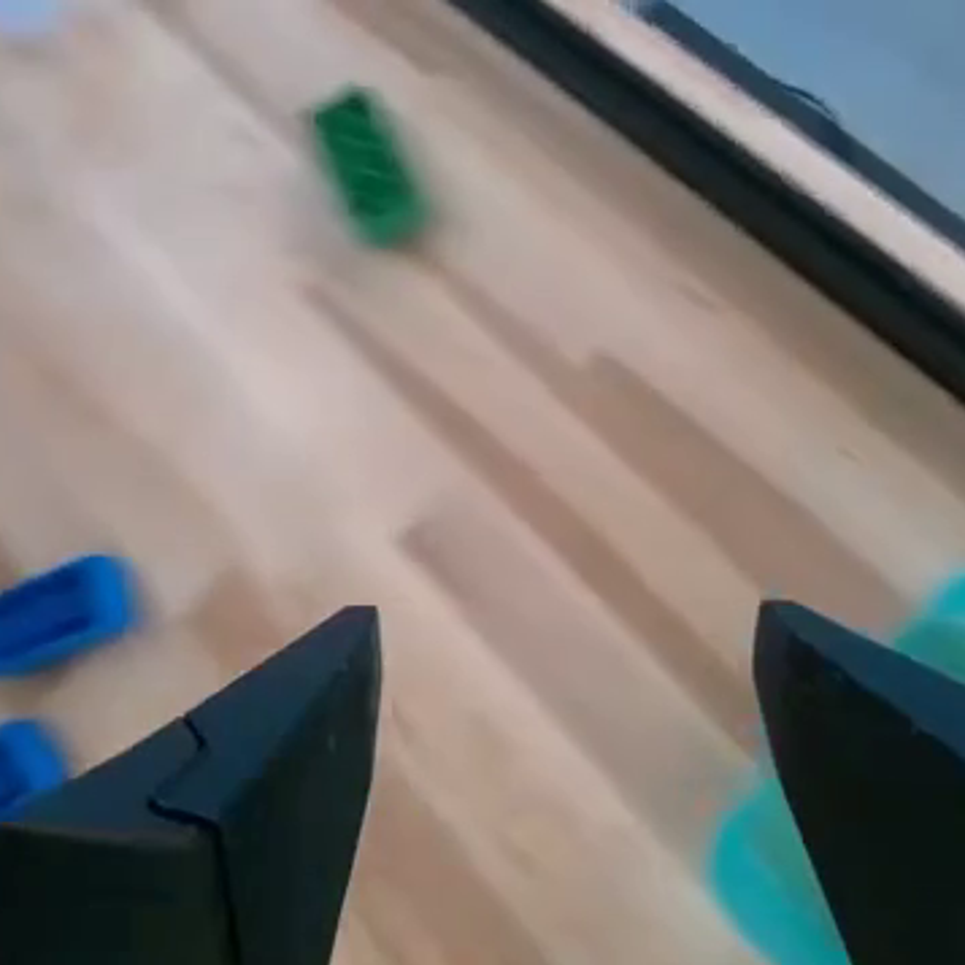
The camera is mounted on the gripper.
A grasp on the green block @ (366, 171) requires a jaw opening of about 3.1 centimeters.
